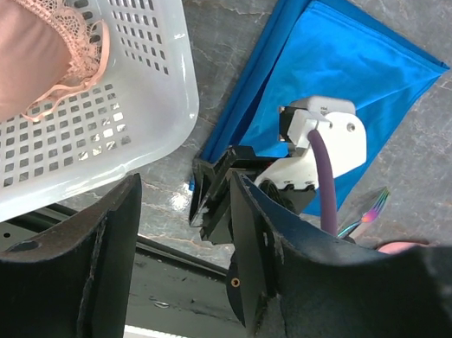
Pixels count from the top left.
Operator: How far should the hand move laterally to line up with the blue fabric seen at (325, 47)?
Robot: Right 14.5 cm.
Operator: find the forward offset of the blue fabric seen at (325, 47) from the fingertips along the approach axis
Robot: Approx. 22.0 cm.
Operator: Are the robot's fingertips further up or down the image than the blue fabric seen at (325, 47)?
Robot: Down.
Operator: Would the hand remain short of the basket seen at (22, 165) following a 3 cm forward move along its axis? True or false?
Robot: True.
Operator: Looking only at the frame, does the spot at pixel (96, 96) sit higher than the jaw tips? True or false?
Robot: True.
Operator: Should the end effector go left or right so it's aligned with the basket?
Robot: Left.
